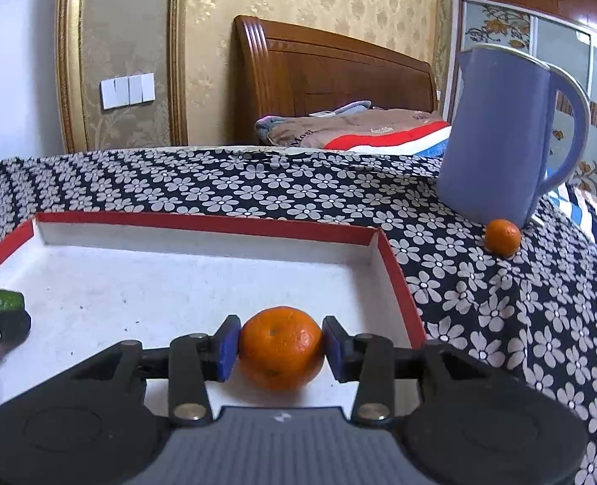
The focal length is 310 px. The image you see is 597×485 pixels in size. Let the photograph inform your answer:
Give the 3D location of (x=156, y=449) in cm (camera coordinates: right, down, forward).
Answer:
(-2.5, 3.7, 4.2)

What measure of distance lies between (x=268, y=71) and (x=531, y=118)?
0.98 m

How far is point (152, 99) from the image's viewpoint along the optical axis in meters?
0.83

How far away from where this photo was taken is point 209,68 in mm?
966

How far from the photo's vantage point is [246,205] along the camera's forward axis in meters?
0.33

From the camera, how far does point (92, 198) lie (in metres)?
0.33

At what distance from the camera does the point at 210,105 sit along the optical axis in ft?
3.40

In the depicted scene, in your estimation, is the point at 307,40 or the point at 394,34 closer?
the point at 307,40

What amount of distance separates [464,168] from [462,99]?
0.10 meters

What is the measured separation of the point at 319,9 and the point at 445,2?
5.542ft

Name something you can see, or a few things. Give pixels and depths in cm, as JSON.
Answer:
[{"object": "orange", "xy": [281, 348], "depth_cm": 11.8}, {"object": "red-rimmed tray", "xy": [395, 270], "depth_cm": 20.0}]

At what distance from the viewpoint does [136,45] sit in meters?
0.71

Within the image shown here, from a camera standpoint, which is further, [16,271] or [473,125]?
[473,125]

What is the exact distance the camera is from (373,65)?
59.41 inches

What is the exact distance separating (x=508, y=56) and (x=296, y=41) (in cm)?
107.8

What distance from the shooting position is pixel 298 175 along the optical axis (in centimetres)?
40.7

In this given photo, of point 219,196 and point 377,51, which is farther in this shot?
point 377,51

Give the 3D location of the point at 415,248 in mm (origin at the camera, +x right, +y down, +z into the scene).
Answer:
(113, 6, 286)
